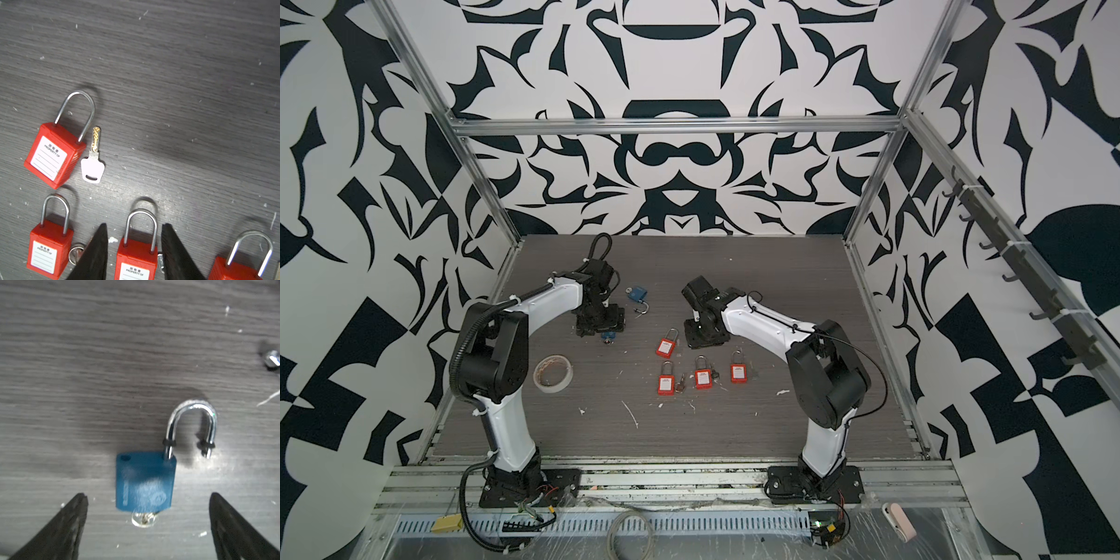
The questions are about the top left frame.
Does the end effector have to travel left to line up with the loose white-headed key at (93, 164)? Yes
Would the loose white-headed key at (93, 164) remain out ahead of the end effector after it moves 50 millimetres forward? Yes
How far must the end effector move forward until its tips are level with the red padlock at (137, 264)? 0.020 metres
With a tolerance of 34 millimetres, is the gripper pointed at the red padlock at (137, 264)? No
